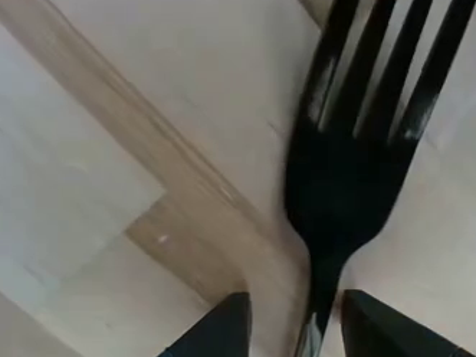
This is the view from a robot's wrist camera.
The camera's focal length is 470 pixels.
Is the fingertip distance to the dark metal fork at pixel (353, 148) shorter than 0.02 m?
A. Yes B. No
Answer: B
